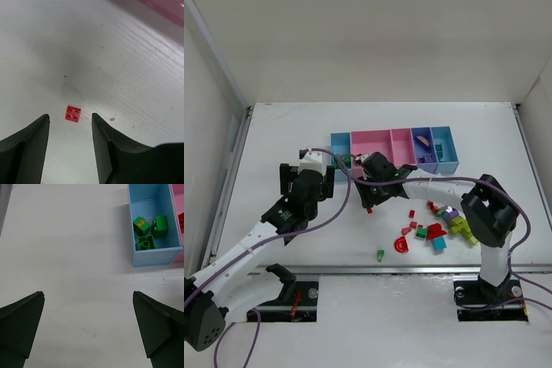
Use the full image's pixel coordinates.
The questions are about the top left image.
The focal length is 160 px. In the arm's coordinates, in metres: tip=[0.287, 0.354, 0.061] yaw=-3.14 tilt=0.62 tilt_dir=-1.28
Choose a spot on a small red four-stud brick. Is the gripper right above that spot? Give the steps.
Small red four-stud brick: at (73, 114)
Where the gripper would land: (76, 105)
Gap right in the image ≈ -0.004 m
Gap up in the image ≈ -0.011 m
Image right, in the arm's axes = (cos(yaw), sin(yaw)) = (cos(-3.14), sin(-3.14)) = (-1.000, -0.002)
Image up, in the arm's axes = (-sin(yaw), cos(yaw)) = (0.002, -1.000)
Move = gap right × image right + gap up × image up = -0.004 × (-1.000, -0.002) + (-0.011) × (0.002, -1.000) = (0.004, 0.011) m
Target = tip + move = (0.287, 0.354) + (0.004, 0.011) = (0.291, 0.365) m
Distance to move = √(0.004² + 0.011²) = 0.012 m
Lined up (within 0.02 m)? 0.012 < 0.02, so yes
